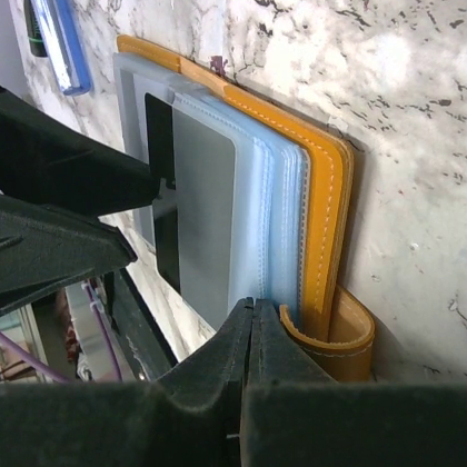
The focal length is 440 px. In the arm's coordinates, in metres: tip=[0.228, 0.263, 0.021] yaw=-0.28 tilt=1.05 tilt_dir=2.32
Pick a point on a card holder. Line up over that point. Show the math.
Card holder: at (323, 204)
Spot straight below the gripper: (281, 299)
Offset right in the picture ≈ 0.032 m
Offset up in the picture ≈ 0.045 m
Picture right, in the arm's axes = (cos(yaw), sin(yaw)) = (cos(-0.28), sin(-0.28)) = (0.961, -0.276)
Picture up, in the arm's axes = (-sin(yaw), cos(yaw)) = (0.276, 0.961)
Move = offset right × picture right + offset up × picture up = 0.032 × (0.961, -0.276) + 0.045 × (0.276, 0.961) = (0.043, 0.034) m
Goal = tip + move = (0.228, 0.263) + (0.043, 0.034) = (0.271, 0.297) m
Distance to move = √(0.043² + 0.034²) = 0.055 m
Lined up already (within 0.02 m)? 0.055 ≥ 0.02, so no
